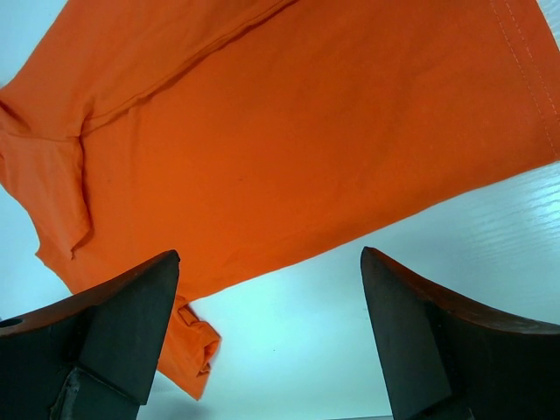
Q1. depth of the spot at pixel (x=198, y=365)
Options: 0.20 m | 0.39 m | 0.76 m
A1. 0.39 m

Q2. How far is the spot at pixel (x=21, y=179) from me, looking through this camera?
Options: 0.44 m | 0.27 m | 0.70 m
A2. 0.44 m

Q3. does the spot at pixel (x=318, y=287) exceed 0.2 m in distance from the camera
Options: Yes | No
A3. Yes

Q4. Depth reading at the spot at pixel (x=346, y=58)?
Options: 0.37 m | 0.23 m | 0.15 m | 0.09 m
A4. 0.23 m

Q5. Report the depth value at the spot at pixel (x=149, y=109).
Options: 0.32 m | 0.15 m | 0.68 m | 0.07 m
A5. 0.32 m

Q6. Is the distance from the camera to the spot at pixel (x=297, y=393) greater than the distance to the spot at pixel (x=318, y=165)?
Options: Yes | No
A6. Yes

